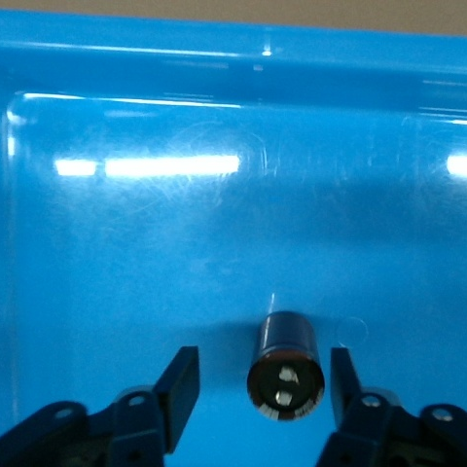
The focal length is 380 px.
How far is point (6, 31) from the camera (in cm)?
14.8
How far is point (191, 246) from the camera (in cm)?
18.4
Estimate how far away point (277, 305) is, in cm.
18.9
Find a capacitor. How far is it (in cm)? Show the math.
Location: (285, 378)
Edges: (251, 365), (319, 365)
Apparent size = 319 − 251 = 68 px
True size ≈ 2.7 cm
Distance = focal length × true size / apparent size = 380 × 2.7 / 68 = 15.1 cm
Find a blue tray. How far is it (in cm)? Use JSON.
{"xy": [183, 180], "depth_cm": 18.0}
